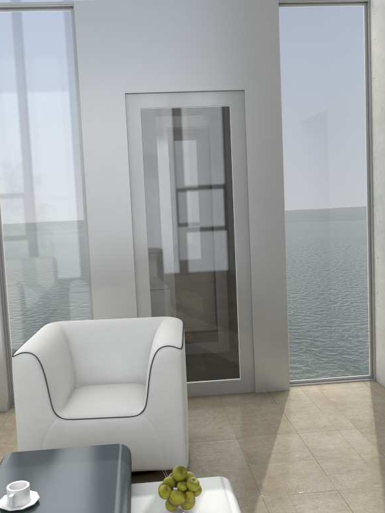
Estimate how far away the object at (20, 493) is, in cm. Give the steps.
Edge pixels: (18, 480), (18, 507)
Actual size: about 9.0 cm
Apparent size = 507 - 480 = 27 px
Focal length: about 590 px
Depth = focal length * actual size / apparent size = 590 * 9.0 / 27 = 196.7 cm
